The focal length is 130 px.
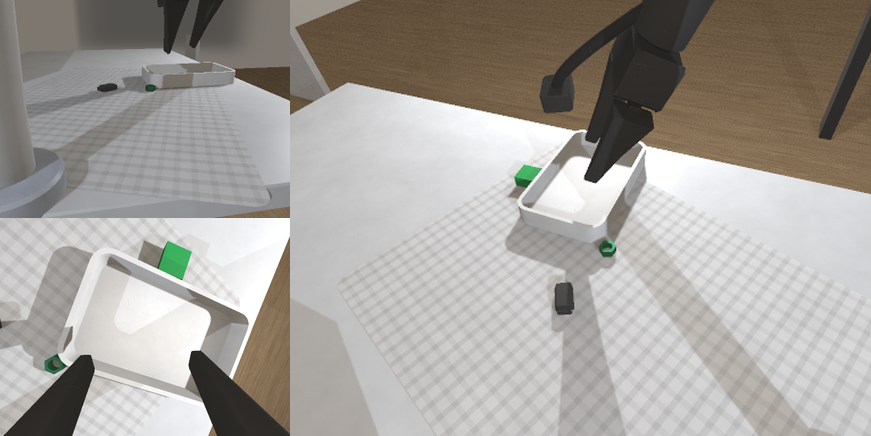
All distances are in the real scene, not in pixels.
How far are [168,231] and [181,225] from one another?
0.020m

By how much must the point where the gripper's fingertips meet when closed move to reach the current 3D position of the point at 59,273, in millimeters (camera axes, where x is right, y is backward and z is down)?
(-100, -58, -88)

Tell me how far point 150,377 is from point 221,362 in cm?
10.3

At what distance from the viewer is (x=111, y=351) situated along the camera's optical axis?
0.533 ft

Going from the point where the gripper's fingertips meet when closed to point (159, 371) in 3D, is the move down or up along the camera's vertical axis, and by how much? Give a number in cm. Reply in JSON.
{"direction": "down", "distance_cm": 3.7}

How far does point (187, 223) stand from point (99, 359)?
0.216 m

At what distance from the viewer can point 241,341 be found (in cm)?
16.0

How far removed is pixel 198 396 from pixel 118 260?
200mm

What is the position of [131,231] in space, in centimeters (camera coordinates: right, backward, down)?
(-1.7, -16.0, -12.1)

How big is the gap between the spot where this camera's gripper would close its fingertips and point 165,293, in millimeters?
106

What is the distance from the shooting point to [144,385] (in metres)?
0.144

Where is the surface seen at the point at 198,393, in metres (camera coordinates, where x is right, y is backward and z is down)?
(0.075, -0.179, 0.095)

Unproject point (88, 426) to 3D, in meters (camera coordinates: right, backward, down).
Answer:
(-0.075, -0.167, 0.132)

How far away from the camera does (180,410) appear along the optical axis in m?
0.185

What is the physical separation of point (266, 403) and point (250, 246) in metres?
1.852

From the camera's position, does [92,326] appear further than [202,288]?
No

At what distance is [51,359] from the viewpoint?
14.6 cm

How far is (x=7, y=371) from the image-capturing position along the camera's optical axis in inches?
5.89

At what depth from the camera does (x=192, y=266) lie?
174mm

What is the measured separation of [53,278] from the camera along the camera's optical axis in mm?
150

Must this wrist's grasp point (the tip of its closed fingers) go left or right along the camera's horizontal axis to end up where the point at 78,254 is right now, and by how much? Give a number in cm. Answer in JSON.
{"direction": "left", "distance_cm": 7.9}

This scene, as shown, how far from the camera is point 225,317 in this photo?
182 mm

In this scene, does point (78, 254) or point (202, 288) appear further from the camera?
point (202, 288)

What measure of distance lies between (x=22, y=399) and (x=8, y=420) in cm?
3.0
